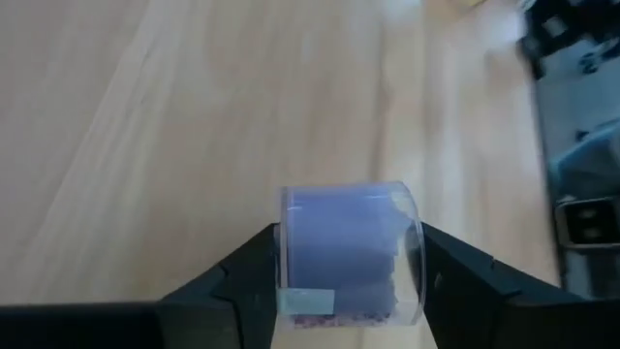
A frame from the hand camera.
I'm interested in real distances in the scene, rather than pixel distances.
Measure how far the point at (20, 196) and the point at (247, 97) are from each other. The distance is about 9.9 cm.
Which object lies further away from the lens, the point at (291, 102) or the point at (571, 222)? The point at (571, 222), by depth.
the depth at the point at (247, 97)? Roughly 16.3 cm from the viewpoint.
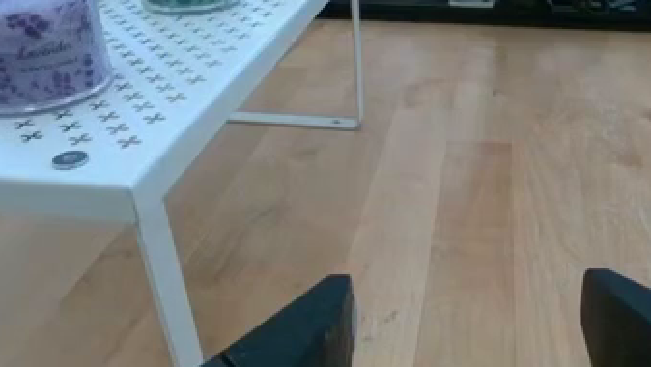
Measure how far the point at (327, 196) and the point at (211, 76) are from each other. The distance is about 19.1 cm.
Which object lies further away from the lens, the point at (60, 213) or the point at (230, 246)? The point at (230, 246), by depth.
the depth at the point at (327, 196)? Roughly 41.8 cm from the viewpoint.
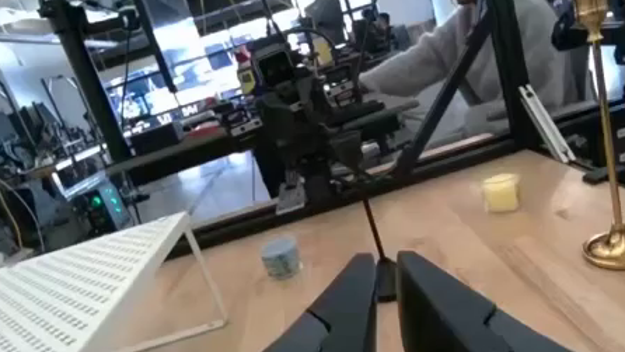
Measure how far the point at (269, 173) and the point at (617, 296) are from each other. The distance is about 89.5 cm.
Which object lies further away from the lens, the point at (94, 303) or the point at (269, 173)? The point at (269, 173), by depth.
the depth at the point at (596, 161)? Roughly 74.9 cm from the viewpoint.
